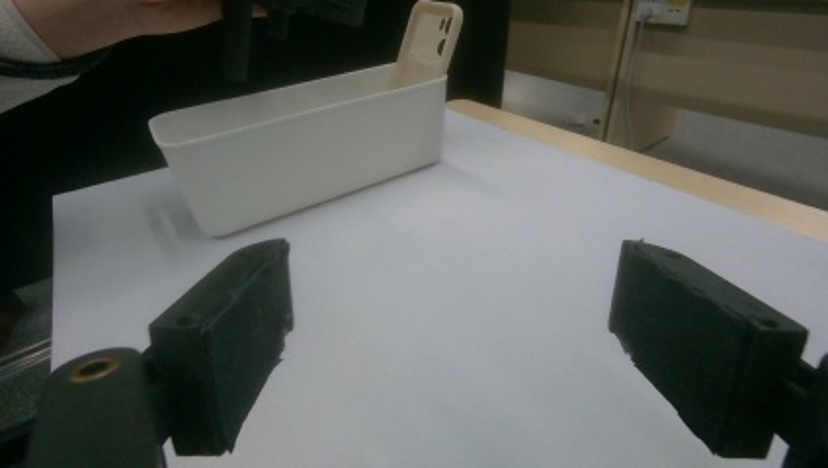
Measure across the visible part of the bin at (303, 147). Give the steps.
Physical span ≈ 27.2 cm
Edges: (182, 189), (445, 74)
Span in pixels = √((445 − 182)² + (189 − 74)²) = 287 px
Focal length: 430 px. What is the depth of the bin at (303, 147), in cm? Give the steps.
Depth = focal length × physical span / span in pixels = 430 × 27.2 / 287 = 40.8 cm
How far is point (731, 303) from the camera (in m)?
0.07
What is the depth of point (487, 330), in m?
0.28
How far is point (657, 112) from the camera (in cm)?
192.5
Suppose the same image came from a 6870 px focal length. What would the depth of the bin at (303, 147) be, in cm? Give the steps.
Depth = focal length × physical span / span in pixels = 6870 × 27.2 / 287 = 651.1 cm
